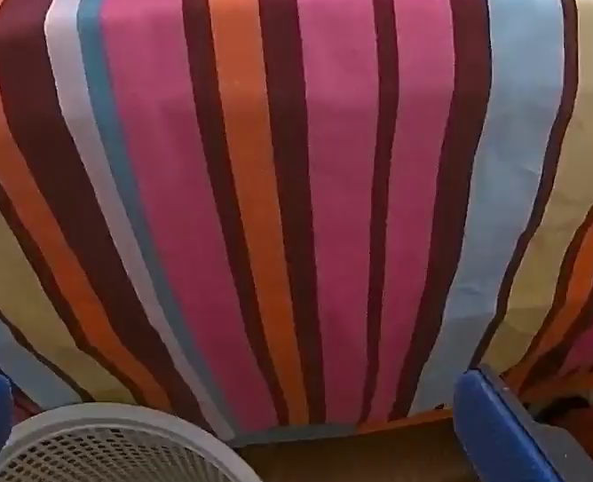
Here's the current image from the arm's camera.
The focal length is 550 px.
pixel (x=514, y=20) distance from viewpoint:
0.172 metres
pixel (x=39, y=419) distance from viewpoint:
0.331 metres
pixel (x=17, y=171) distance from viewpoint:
0.192 metres
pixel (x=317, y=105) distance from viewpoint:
0.183 metres
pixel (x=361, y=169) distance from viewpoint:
0.205 metres
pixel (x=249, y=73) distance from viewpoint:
0.175 metres
